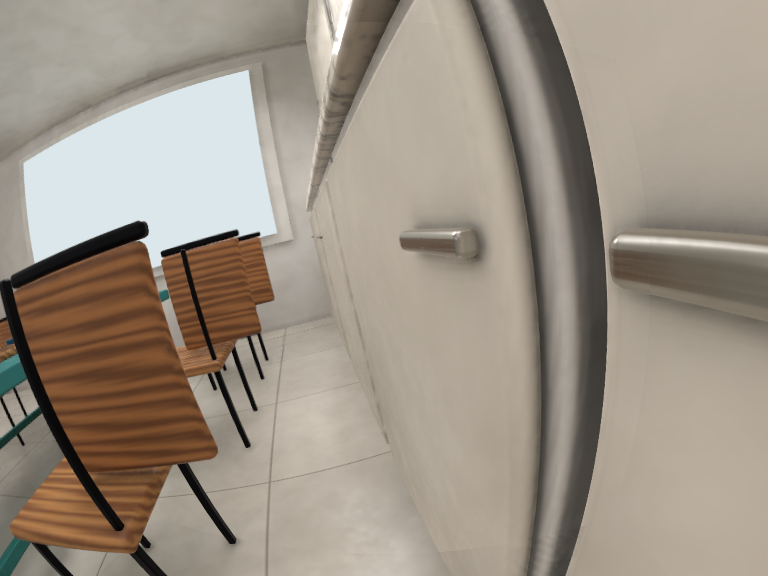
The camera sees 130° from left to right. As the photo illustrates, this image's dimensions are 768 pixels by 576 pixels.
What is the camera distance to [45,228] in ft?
8.27

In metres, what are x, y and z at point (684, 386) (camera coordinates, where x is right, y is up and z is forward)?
(0.097, -0.032, 0.075)

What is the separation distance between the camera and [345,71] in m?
0.40

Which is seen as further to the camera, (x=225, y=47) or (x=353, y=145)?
(x=225, y=47)

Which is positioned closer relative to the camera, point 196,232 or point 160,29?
point 160,29

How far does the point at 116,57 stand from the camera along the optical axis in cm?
198.0

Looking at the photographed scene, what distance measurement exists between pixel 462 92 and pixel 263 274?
2342 millimetres

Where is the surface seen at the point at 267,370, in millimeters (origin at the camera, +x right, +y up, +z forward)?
(-883, -626, 2414)

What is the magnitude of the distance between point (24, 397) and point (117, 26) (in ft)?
14.51

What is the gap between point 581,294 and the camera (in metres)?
0.17

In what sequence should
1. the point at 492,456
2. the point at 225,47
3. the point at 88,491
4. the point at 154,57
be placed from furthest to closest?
the point at 225,47
the point at 154,57
the point at 88,491
the point at 492,456

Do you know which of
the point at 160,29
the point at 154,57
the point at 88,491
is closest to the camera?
the point at 88,491

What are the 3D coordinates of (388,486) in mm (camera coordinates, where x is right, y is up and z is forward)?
(16, -714, 1076)

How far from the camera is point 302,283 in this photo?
3.50 meters

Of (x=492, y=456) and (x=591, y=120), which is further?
(x=492, y=456)

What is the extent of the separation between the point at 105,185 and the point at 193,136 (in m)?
1.17

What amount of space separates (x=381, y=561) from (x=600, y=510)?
93.3 centimetres

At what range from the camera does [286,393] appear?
198.2cm

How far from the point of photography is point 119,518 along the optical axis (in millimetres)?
401

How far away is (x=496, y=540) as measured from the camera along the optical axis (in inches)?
10.41

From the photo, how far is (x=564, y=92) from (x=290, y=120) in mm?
3645

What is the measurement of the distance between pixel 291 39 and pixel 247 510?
4093 millimetres

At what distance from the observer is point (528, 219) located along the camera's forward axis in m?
0.18
